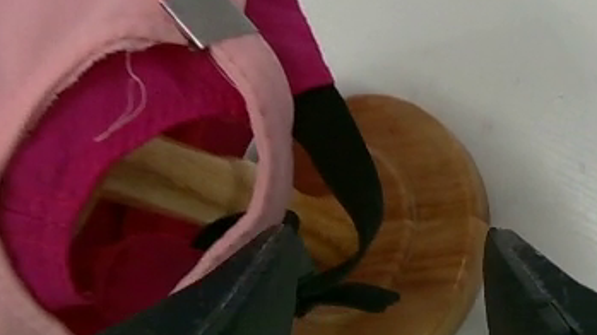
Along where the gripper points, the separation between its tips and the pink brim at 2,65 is 1.4 inches.
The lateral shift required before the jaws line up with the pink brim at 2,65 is 3.5 inches to the left.
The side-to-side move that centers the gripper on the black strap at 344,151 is 0.4 inches to the left.
